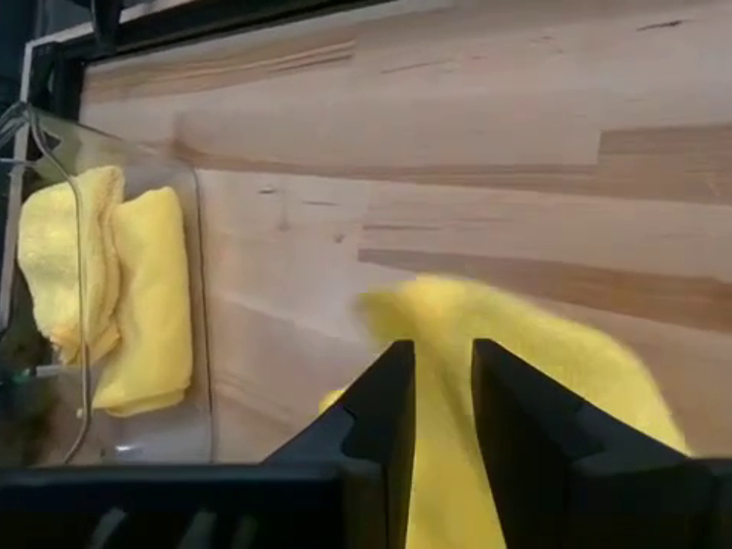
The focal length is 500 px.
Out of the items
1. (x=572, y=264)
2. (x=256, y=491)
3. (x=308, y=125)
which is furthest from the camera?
(x=308, y=125)

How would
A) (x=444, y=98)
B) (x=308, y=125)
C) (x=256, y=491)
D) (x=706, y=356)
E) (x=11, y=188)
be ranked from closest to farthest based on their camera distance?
(x=256, y=491) → (x=706, y=356) → (x=444, y=98) → (x=308, y=125) → (x=11, y=188)

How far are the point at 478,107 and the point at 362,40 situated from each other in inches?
3.57

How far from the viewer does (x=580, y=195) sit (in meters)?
0.198

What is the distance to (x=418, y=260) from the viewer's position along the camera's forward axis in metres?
0.248

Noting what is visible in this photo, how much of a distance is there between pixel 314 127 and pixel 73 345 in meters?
0.232

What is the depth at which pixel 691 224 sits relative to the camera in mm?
171

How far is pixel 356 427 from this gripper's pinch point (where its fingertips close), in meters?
0.046

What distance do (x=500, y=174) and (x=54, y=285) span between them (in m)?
0.336

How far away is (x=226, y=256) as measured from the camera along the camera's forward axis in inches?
13.82

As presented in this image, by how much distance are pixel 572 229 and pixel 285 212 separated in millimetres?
178

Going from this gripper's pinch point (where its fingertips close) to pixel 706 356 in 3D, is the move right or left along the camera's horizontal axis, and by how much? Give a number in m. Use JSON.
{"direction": "right", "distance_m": 0.103}

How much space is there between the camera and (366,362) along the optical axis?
0.870ft

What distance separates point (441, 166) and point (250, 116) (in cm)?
16.1

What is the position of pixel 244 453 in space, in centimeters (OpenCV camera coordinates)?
(-7.8, 11.7, 32.8)

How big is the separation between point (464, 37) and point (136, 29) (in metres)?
0.318

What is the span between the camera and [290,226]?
31.1 centimetres

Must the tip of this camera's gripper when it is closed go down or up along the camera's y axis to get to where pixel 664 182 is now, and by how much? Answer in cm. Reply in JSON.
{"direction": "up", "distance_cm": 5.3}

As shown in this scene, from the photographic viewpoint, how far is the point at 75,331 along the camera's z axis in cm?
35.7

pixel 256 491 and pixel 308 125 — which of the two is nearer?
pixel 256 491

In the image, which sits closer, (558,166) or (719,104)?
(719,104)

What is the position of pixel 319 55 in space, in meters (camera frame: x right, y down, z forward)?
(-0.027, -0.132, 0.300)

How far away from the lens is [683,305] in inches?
6.76

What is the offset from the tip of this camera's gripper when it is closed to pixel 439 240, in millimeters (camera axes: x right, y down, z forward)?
(18, -35, 132)

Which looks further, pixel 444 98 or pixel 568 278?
pixel 444 98

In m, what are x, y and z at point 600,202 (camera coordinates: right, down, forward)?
(0.094, -0.029, 0.193)

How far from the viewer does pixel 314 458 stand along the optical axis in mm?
60
